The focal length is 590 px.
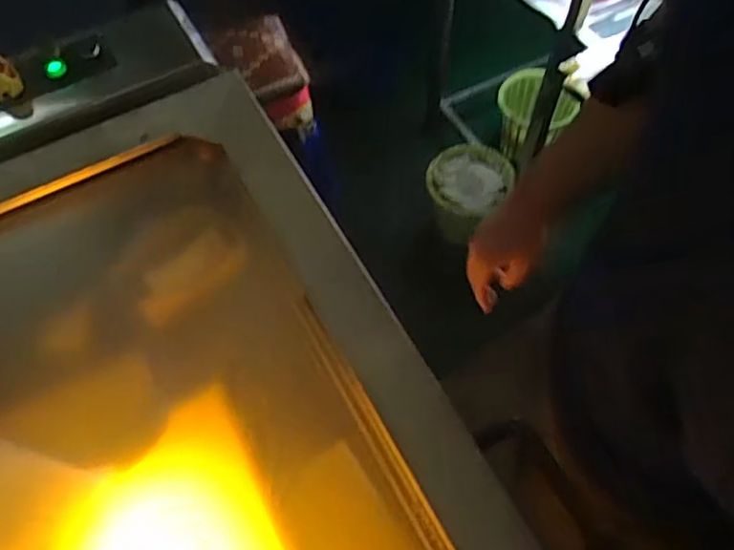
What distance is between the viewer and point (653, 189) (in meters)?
0.548

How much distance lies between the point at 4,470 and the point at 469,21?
1.778 metres

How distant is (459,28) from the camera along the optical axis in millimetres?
1942

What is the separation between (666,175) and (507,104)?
1570 mm

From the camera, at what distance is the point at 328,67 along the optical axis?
205.8cm

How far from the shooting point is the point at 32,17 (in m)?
1.410

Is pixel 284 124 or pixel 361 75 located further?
pixel 361 75

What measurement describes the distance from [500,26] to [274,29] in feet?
2.540

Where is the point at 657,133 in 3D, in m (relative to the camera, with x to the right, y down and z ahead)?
(0.256, -0.125, 0.521)

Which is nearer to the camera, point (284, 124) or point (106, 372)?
point (106, 372)

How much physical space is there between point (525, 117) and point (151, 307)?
1.479 m

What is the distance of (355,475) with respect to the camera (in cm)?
82.0

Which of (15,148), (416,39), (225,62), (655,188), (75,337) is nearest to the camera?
(655,188)

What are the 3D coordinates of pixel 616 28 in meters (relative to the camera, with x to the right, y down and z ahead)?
(0.554, -0.547, 1.307)

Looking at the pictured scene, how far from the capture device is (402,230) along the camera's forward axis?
2.093m

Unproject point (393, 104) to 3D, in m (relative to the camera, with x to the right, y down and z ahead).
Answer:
(0.095, -0.617, 2.133)

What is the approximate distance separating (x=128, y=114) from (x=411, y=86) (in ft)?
4.686

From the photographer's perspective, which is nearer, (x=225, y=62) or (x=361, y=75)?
(x=225, y=62)

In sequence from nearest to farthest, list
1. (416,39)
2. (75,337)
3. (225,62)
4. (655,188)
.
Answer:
1. (655,188)
2. (75,337)
3. (225,62)
4. (416,39)

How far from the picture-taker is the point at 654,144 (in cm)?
52.8

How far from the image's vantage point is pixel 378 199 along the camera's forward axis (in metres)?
2.150

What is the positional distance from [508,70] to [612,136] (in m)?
1.755

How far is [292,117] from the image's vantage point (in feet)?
5.793
